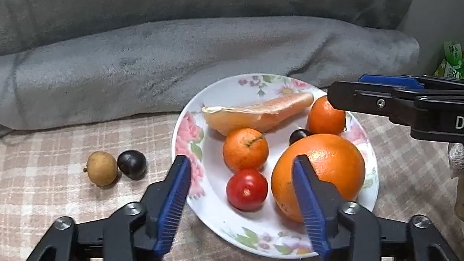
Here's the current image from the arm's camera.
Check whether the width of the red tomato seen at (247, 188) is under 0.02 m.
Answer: No
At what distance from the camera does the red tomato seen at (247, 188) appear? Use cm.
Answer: 16.5
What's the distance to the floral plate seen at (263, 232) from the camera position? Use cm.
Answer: 15.4
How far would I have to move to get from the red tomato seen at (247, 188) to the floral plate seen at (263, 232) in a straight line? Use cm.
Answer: 3.4
